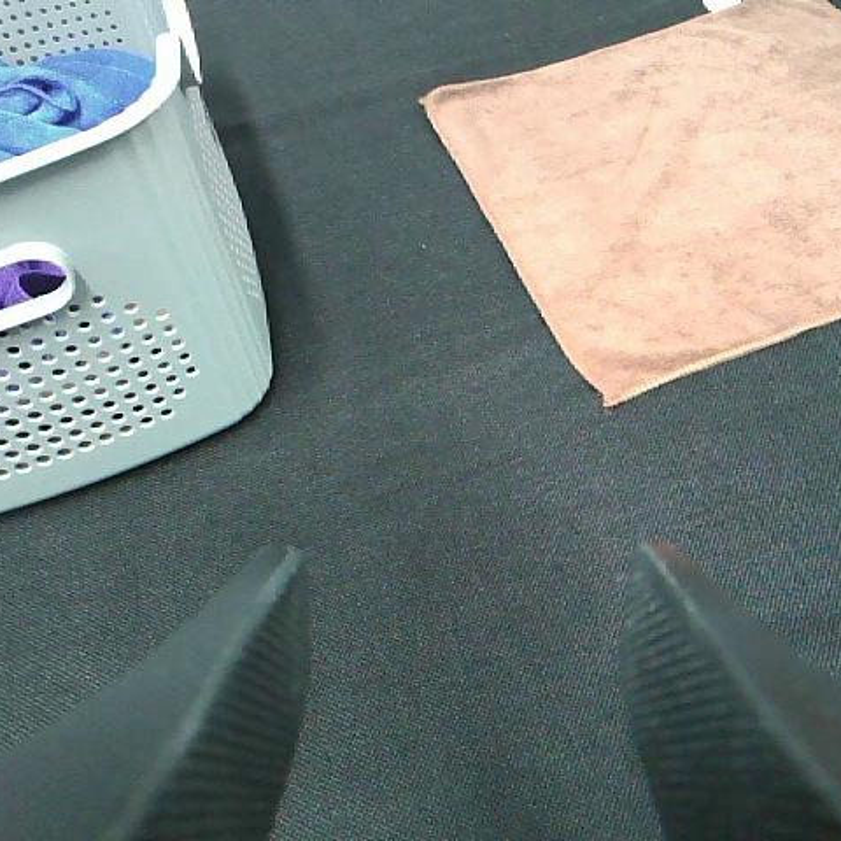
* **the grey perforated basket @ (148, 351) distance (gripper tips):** 31.1 cm
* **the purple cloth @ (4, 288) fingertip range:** 30.5 cm
